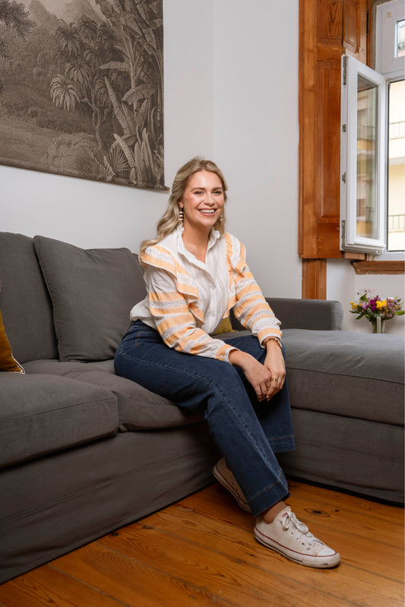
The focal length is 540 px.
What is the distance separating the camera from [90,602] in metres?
1.23

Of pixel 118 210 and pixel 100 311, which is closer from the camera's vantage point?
pixel 100 311

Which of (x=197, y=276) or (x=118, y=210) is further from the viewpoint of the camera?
(x=118, y=210)

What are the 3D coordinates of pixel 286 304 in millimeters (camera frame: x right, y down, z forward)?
(430, 4, 2770)

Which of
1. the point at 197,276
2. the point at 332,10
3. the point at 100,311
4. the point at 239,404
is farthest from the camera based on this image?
the point at 332,10

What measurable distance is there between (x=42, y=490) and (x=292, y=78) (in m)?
2.86

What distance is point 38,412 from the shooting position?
1329 millimetres

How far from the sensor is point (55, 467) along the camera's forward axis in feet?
4.56

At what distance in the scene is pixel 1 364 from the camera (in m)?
1.69

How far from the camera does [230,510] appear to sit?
67.5 inches

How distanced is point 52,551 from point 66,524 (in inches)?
2.8

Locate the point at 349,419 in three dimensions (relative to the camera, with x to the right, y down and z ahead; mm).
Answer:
(493, 391, 1809)

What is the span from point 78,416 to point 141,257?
62 centimetres

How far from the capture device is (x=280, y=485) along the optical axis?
4.84ft

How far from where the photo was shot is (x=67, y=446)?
4.59 feet

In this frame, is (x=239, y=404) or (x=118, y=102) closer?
(x=239, y=404)

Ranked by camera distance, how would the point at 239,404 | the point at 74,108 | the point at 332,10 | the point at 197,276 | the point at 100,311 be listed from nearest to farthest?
the point at 239,404
the point at 197,276
the point at 100,311
the point at 74,108
the point at 332,10

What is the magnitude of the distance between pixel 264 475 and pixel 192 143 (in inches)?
96.5

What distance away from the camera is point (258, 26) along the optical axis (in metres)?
3.42

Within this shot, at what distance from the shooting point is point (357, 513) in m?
1.70

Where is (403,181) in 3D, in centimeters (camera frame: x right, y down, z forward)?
(140, -85, 374)

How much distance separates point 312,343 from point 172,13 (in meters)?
2.29

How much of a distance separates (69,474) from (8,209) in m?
1.38
